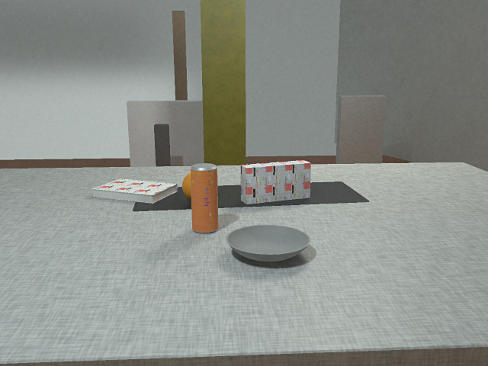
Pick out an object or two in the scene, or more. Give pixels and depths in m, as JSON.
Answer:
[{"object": "can", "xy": [204, 197], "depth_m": 0.917}, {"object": "book", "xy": [135, 191], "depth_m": 1.182}]

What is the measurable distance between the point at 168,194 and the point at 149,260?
0.420 m

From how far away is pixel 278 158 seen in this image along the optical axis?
18.157 feet

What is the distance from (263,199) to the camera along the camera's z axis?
3.761 ft

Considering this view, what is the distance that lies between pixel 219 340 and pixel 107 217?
554mm

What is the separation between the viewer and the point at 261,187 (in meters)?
1.137

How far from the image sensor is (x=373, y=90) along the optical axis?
5.824m

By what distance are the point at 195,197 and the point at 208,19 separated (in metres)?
1.899

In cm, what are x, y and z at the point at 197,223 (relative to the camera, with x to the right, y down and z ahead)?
(-9.1, 7.9, 93.2)

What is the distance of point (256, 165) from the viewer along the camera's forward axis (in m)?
1.146

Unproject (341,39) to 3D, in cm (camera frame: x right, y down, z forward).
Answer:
(129.8, -192.0, 630.1)

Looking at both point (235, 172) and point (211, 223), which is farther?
point (235, 172)

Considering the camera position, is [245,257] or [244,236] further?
[244,236]

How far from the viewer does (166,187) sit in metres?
1.219

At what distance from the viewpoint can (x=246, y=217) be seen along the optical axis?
1.039 metres

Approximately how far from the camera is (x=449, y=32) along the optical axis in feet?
15.437

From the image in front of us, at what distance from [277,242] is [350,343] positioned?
1.074 ft

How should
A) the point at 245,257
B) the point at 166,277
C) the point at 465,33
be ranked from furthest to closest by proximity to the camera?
the point at 465,33 → the point at 245,257 → the point at 166,277
